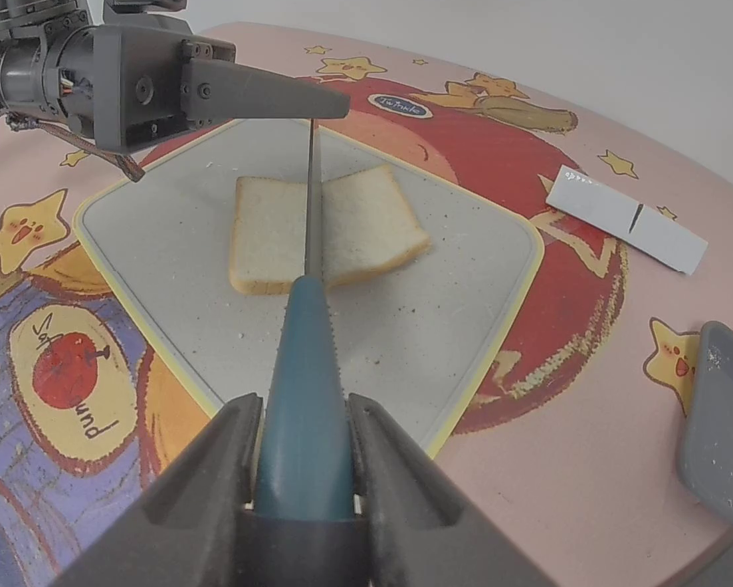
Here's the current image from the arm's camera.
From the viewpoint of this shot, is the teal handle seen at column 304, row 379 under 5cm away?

No.

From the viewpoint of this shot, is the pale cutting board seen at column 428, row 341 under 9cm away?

No.

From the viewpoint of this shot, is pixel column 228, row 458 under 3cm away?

No.

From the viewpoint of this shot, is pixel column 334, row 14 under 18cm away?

No.

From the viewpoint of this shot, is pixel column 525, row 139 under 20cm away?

No.

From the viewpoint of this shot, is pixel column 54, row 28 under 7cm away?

No.

